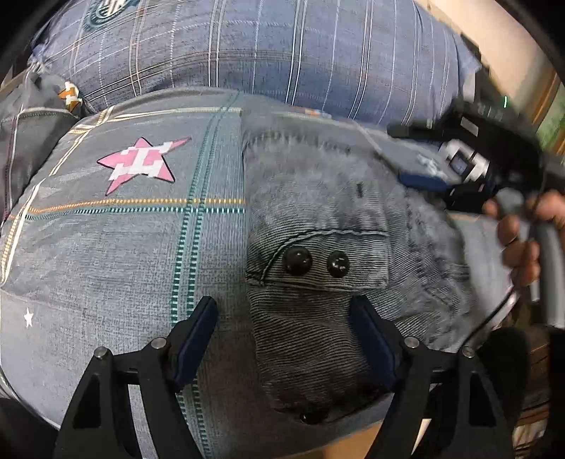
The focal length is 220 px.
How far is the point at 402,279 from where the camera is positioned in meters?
0.12

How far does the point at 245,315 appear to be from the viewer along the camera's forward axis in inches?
5.08

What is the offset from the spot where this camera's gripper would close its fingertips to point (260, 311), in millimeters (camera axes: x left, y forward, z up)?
(10, -31, 2)

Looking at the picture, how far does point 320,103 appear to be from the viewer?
0.39m

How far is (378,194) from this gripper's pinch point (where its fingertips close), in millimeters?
96

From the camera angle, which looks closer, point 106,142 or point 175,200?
point 175,200

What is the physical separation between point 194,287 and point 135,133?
227 mm

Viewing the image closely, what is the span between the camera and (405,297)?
0.11 meters

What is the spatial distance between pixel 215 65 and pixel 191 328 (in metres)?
0.42

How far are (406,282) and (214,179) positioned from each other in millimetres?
170

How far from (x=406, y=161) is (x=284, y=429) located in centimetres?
39.2

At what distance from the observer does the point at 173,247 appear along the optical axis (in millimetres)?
138

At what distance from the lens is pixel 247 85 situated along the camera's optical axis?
0.34m

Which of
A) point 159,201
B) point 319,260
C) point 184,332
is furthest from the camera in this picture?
point 159,201

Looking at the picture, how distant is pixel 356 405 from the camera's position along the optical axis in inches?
3.18

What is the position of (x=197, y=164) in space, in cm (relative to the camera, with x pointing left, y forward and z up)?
(8.0, 18.5, 7.5)

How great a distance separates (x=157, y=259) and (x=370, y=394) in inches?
5.96

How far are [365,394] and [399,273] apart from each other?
74mm

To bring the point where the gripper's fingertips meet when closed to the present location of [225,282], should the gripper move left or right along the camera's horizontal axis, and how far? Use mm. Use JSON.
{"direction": "left", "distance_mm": 35}

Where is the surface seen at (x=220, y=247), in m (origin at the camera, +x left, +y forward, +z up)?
(0.042, 0.146, -0.003)

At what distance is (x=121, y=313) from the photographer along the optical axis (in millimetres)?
106

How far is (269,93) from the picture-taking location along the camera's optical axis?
0.36 meters

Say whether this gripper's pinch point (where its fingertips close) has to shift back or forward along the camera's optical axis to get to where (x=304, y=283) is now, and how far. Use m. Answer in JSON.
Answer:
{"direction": "back", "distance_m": 0.029}

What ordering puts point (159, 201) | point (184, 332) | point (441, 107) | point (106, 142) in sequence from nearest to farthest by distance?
point (184, 332)
point (159, 201)
point (106, 142)
point (441, 107)

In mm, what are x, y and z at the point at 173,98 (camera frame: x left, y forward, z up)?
(188, 281, 251)

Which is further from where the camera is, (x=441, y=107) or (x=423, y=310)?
(x=441, y=107)
